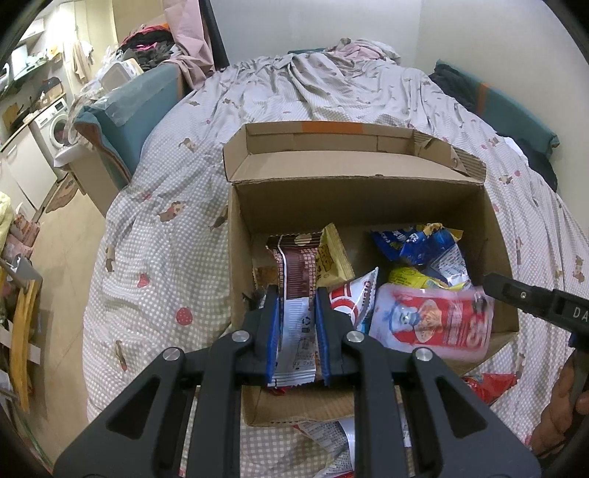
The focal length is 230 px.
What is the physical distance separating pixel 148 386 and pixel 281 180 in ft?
0.522

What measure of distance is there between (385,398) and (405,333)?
0.459 ft

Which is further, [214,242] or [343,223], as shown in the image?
[214,242]

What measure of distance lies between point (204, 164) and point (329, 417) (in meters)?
0.421

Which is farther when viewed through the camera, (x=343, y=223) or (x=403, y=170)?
(x=343, y=223)

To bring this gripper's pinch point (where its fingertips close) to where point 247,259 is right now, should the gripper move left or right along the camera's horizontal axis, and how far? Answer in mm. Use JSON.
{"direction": "left", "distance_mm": 45}

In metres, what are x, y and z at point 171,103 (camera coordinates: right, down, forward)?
(-0.366, -0.390, 0.513)

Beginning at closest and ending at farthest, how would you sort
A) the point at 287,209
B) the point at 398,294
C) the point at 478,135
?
the point at 398,294
the point at 287,209
the point at 478,135

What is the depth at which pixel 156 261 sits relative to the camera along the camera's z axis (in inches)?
10.73

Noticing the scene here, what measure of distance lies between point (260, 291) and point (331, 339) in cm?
15.4

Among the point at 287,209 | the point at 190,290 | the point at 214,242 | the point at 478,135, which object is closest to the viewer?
the point at 287,209

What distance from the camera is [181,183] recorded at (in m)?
0.360

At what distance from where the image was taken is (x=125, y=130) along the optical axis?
29.7 centimetres

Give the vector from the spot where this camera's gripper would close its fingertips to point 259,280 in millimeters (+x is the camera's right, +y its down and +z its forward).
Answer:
(-38, 12, 102)

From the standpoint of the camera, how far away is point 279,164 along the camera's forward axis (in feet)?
0.714

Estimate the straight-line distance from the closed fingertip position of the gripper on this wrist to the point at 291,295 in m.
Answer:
0.021

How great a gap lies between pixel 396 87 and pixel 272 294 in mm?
1047

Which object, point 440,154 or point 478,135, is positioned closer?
point 440,154

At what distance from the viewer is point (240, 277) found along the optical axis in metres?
0.169

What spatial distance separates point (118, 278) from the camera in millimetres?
269

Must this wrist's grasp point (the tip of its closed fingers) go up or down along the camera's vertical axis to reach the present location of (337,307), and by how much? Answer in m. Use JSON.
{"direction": "down", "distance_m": 0.022}

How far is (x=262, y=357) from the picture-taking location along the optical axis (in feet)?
0.240

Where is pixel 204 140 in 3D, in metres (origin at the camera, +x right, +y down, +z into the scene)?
(-0.199, -0.208, 0.436)

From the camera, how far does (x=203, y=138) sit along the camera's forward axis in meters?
0.444

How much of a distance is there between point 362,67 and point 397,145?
921 mm

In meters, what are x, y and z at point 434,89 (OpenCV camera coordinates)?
(0.664, -0.697, 0.762)

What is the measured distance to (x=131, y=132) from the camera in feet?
1.058
